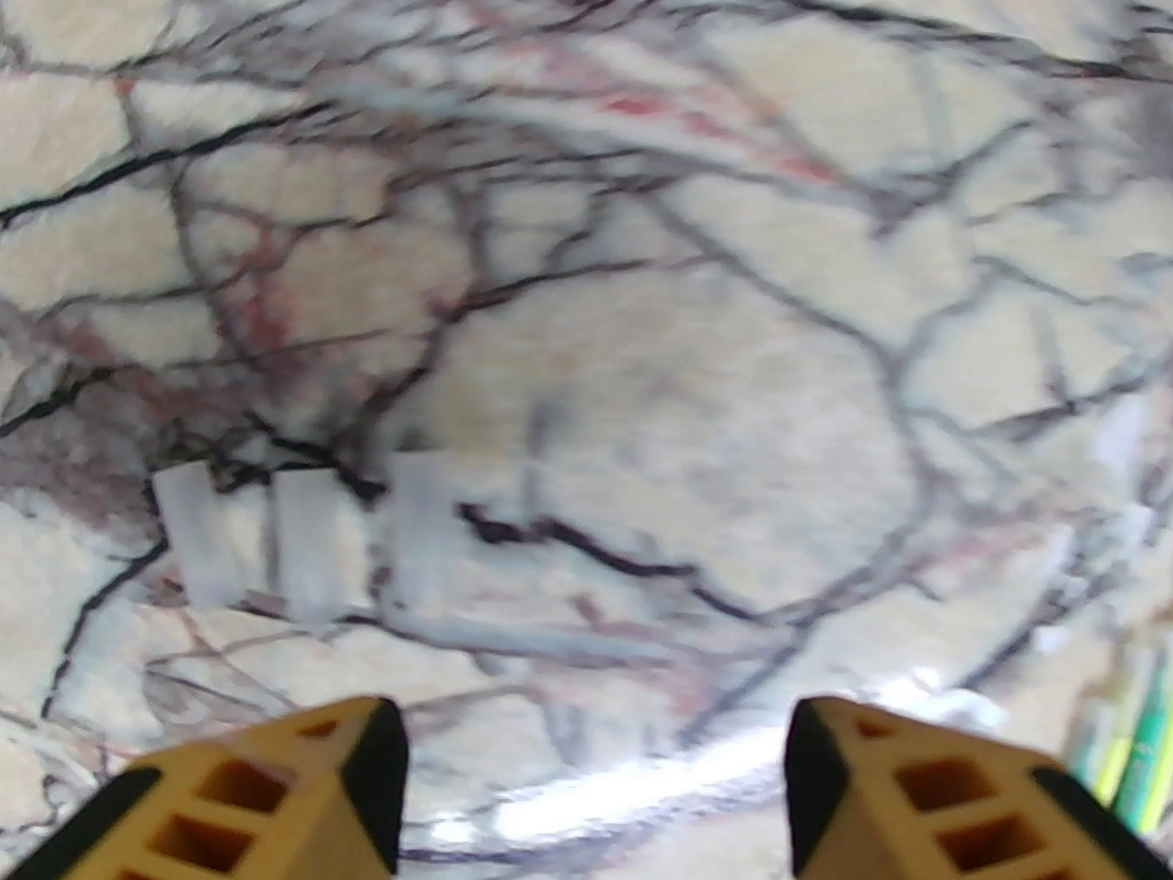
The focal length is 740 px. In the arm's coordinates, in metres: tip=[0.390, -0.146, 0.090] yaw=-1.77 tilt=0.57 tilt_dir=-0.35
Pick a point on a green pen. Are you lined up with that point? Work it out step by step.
Green pen: pixel (1150, 738)
Where the gripper would land: (528, 589)
Error right in the picture: about 0.238 m
Error up in the picture: about -0.092 m
Picture right, in the arm's axes = (cos(yaw), sin(yaw)) = (cos(-1.77), sin(-1.77)) = (-0.198, -0.980)
Picture up, in the arm's axes = (-sin(yaw), cos(yaw)) = (0.980, -0.198)
Move = error right * picture right + error up * picture up = 0.238 * (-0.198, -0.980) + (-0.092) * (0.980, -0.198) = (-0.137, -0.215) m
Goal = tip + move = (0.390, -0.146) + (-0.137, -0.215) = (0.253, -0.361) m
Length of the move = sqrt((-0.137)^2 + (-0.215)^2) = 0.255 m
Lined up (within 0.02 m)? 0.255 >= 0.02, so no
